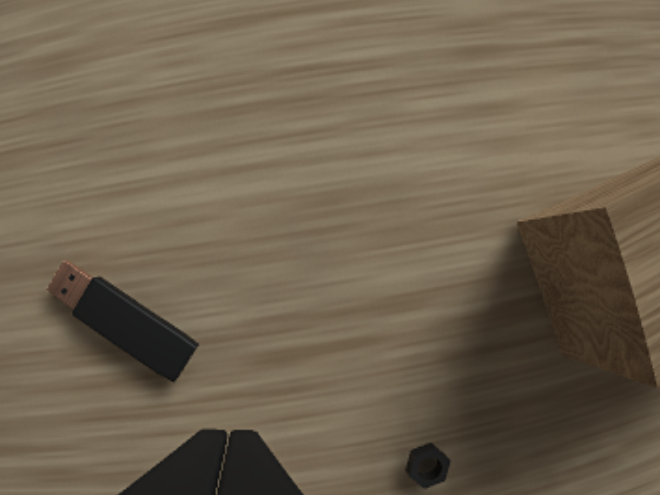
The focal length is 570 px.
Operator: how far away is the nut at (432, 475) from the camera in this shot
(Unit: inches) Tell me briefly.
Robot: 7.2 inches or so.
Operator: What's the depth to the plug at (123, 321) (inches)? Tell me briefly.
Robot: 6.8 inches.
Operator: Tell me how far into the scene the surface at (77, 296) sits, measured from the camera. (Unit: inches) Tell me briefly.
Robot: Looks like 6.8 inches.
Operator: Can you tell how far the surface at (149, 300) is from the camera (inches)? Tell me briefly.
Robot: Depth: 7.1 inches.
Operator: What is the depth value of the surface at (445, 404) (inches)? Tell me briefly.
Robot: Maybe 7.4 inches.
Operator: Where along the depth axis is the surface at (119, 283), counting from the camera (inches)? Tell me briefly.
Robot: The surface at (119, 283) sits about 7.1 inches away.
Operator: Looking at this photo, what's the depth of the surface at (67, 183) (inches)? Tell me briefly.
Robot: The surface at (67, 183) sits about 7.0 inches away.
